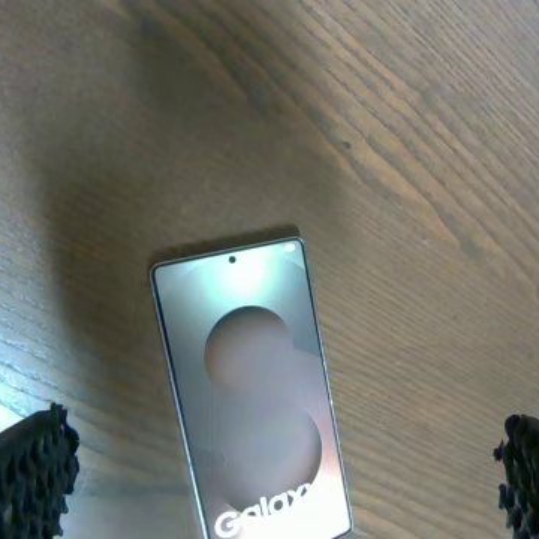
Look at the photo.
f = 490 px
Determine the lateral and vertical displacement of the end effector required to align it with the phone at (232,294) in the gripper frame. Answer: 3.1 cm to the left, 4.0 cm down.
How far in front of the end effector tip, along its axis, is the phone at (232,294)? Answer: 13.3 cm.
